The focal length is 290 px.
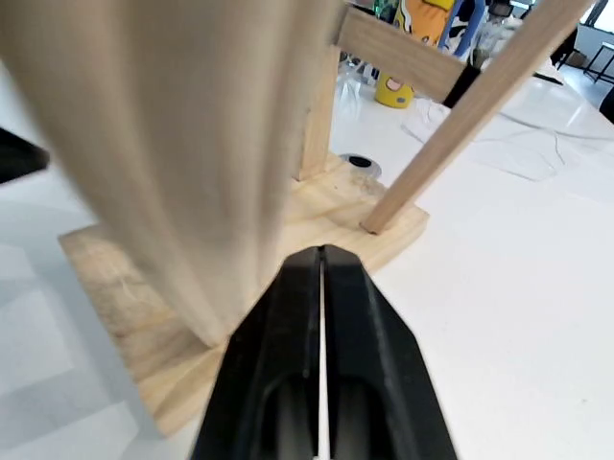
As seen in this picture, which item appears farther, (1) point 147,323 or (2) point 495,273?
(2) point 495,273

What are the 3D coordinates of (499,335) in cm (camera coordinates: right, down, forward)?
(13.6, 6.7, 21.2)

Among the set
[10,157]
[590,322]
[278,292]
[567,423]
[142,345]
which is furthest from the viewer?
[590,322]

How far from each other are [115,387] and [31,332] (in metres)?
0.060

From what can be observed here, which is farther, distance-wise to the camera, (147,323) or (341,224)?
(341,224)

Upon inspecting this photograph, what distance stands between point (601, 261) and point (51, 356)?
46.5 centimetres

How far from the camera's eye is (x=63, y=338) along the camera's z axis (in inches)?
6.23

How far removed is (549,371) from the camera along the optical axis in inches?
7.76

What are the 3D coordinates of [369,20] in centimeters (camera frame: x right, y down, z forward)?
(3.8, -14.9, 19.4)

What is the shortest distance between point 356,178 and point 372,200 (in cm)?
3.4

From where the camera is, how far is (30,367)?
0.146 meters

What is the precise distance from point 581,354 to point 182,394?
27.0cm

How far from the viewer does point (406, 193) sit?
20.7 centimetres

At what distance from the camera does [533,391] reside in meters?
0.185

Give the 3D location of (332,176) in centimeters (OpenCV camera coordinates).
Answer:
(1.9, -6.4, 27.9)

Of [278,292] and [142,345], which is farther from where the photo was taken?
[142,345]

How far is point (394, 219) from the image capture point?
228mm

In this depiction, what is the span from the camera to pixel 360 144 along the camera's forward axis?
401 mm

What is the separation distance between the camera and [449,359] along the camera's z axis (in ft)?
0.625

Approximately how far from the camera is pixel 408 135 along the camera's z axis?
0.452 meters

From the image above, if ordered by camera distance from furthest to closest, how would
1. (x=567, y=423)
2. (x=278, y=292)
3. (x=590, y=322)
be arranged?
(x=590, y=322), (x=567, y=423), (x=278, y=292)

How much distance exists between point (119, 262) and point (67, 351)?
0.172 feet

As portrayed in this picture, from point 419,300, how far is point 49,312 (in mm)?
239
